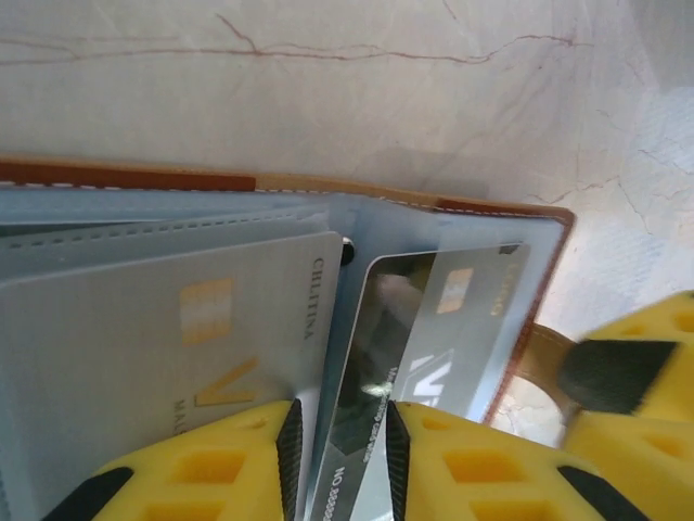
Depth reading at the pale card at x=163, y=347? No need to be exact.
Depth: 65 mm.
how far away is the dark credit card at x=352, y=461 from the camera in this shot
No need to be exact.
Approximately 103 mm.
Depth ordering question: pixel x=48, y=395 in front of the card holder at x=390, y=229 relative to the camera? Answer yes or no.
yes
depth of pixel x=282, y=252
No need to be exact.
Somewhere near 71 mm.
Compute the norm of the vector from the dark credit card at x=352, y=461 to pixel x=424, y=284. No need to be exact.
Somewhere around 49 mm.
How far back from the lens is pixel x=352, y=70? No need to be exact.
79 mm.
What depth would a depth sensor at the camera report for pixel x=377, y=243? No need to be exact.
Roughly 81 mm.
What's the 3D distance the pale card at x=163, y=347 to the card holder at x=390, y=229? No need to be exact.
45 mm or so.
